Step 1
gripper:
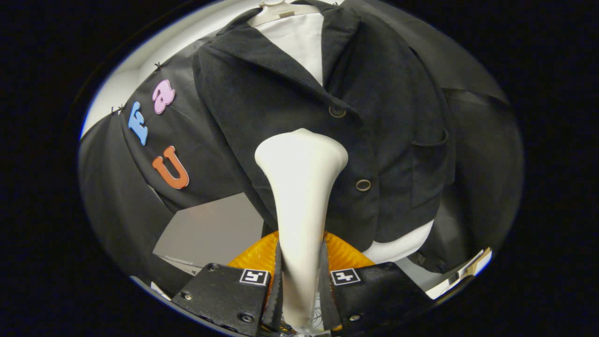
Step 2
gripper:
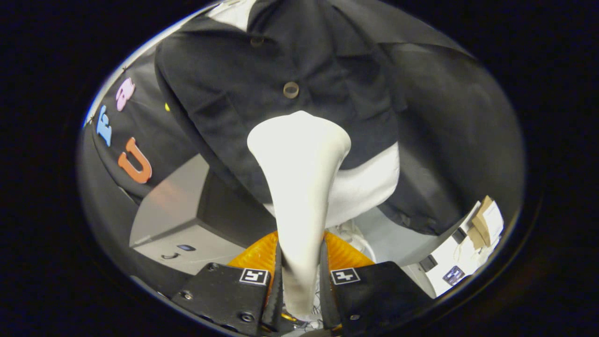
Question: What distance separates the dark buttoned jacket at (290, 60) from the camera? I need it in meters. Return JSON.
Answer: {"value_m": 0.157}

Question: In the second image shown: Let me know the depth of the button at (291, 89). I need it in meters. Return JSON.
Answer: {"value_m": 0.187}

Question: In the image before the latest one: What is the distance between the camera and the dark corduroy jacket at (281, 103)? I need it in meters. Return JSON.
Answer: {"value_m": 0.169}

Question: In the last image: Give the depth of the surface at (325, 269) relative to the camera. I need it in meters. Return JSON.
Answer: {"value_m": 0.072}

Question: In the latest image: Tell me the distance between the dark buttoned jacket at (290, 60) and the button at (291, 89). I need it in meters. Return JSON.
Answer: {"value_m": 0.055}

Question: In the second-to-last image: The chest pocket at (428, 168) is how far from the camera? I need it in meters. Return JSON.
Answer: {"value_m": 0.194}

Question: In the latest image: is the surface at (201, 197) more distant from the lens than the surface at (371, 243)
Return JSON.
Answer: {"value": false}

